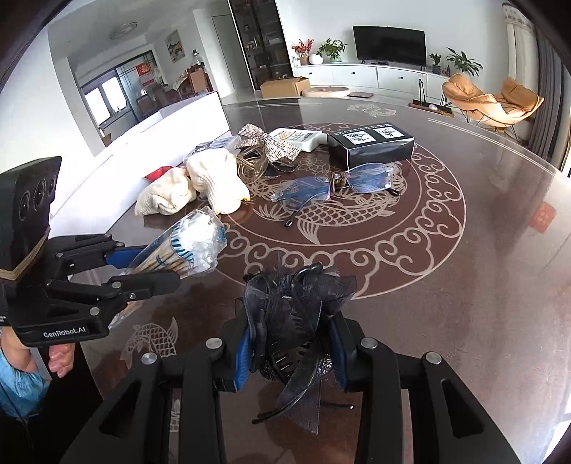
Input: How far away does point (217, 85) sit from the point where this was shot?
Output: roughly 347.3 cm
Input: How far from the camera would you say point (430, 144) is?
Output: roughly 26.4 cm
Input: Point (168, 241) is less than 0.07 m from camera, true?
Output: no
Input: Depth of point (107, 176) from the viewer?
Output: roughly 25.7 cm
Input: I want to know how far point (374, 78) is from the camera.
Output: roughly 189.9 cm
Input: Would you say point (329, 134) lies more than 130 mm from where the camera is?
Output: yes
